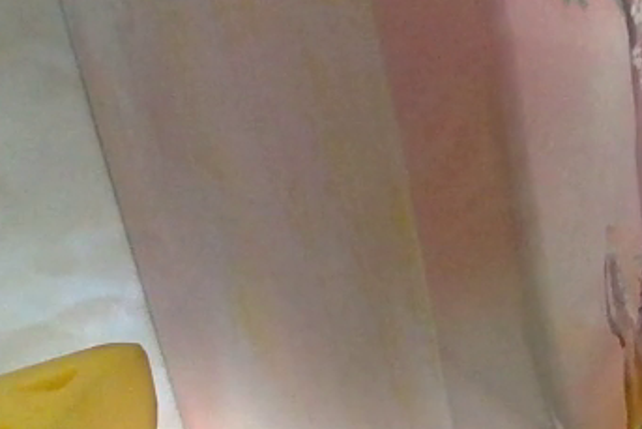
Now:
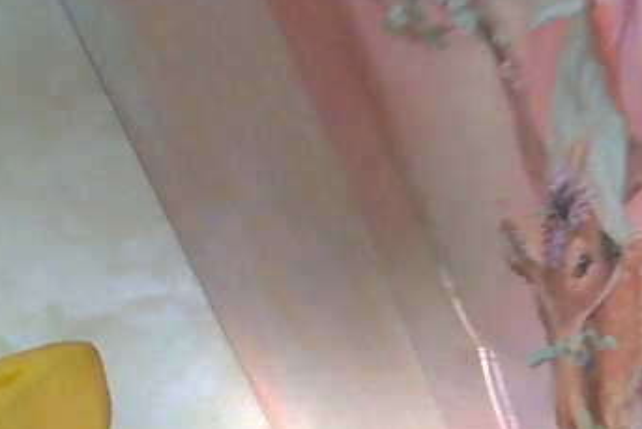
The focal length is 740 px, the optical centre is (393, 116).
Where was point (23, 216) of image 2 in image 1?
out of view
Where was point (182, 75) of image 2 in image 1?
[161, 24]
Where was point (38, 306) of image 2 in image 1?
out of view
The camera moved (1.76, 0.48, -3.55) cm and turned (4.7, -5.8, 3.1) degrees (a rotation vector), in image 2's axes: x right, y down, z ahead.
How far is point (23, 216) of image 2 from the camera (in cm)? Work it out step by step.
Match in image 1: out of view, so can't triangulate
Depth by eye: about 14.6 cm
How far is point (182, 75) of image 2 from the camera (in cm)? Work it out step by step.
Match in image 1: (161, 24)
Lens distortion: small
With the camera's turn undone = (161, 24) rotated by (-4.7, 5.8, -3.1) degrees = (239, 97)
Parallax in x = 239 - 182 = 57 px
Pixels from centre = 239 - 393 = -154 px
Depth = (focal length * move right - pixels from centre * move ahead) / parallax = (740 * 1.76 - (-154) * (-3.55)) / 57 = (1302.4 - 546.7) / 57 = 755.7 / 57 = 13.3 cm
